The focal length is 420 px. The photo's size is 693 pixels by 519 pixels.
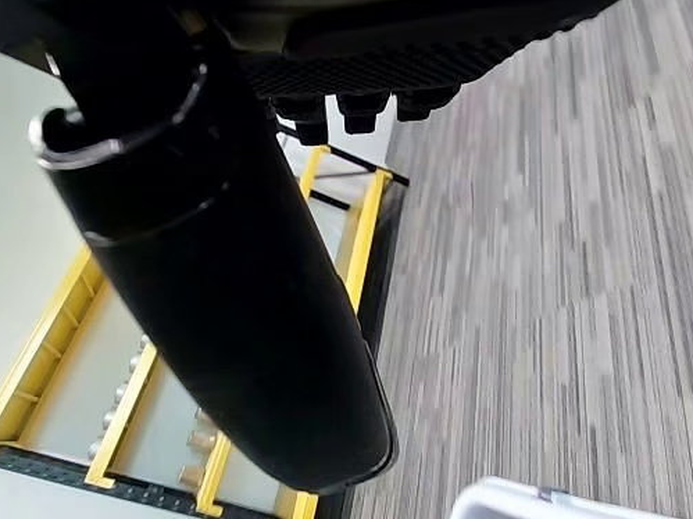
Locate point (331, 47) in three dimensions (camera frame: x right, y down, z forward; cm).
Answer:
(-0.2, -3.2, 6.3)

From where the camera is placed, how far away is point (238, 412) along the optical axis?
0.077 m

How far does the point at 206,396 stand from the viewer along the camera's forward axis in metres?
0.074

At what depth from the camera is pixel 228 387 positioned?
0.073 metres

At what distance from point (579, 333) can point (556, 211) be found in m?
0.336

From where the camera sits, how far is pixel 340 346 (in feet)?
0.266

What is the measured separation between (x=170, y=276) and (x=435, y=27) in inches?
2.12

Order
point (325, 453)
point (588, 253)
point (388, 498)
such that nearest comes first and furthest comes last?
1. point (325, 453)
2. point (588, 253)
3. point (388, 498)

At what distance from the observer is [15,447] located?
1560 mm

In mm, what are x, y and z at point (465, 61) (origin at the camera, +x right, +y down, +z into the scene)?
(21, -35, 75)

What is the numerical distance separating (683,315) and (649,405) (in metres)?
0.156

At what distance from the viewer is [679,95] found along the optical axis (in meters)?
0.848

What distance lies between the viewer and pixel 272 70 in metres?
0.072

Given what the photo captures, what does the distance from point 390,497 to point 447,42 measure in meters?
1.518

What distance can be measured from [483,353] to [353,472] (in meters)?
1.151

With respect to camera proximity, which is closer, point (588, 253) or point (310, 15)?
point (310, 15)

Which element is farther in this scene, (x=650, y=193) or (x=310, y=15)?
(x=650, y=193)

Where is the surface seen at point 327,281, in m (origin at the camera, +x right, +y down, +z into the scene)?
(-0.004, 0.004, 0.077)

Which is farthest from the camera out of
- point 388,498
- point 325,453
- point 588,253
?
point 388,498

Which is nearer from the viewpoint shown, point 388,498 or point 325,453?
point 325,453

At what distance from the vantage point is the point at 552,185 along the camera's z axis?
3.721 feet

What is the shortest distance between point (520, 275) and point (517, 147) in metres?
0.473

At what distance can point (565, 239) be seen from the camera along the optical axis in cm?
102.2
